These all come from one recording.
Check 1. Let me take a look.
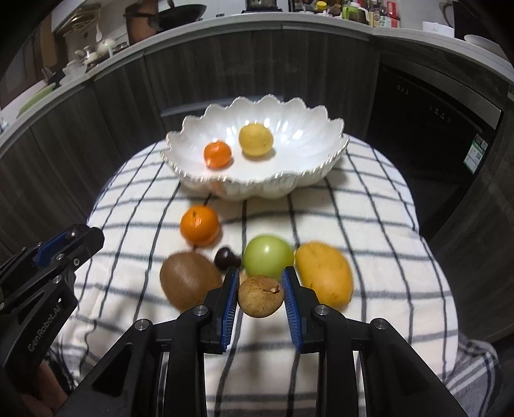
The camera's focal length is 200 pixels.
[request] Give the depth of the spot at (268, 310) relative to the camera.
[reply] 3.9 inches
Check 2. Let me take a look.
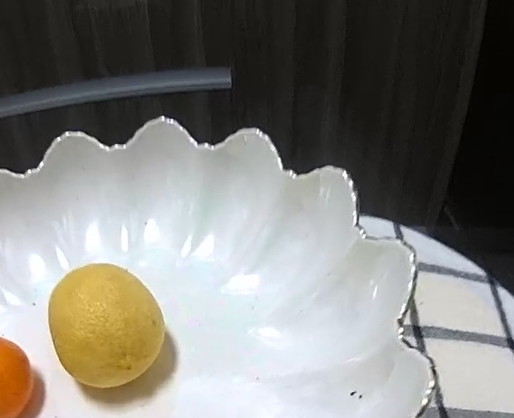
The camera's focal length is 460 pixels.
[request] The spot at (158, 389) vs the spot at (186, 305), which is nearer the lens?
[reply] The spot at (158, 389)
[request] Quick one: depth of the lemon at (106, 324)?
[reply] 7.2 inches
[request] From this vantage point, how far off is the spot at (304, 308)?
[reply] 9.1 inches
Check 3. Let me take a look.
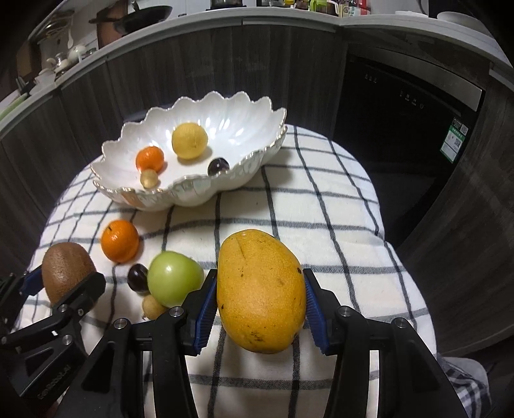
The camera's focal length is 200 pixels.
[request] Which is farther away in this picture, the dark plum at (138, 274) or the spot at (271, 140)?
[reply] The spot at (271, 140)
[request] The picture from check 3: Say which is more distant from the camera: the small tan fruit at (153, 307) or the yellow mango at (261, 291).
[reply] The small tan fruit
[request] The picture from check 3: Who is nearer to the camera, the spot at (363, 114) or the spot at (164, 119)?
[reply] The spot at (164, 119)
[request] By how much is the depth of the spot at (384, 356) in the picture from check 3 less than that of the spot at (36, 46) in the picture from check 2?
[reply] 23.6 inches
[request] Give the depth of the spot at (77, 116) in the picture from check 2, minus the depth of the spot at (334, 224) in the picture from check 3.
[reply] 20.6 inches
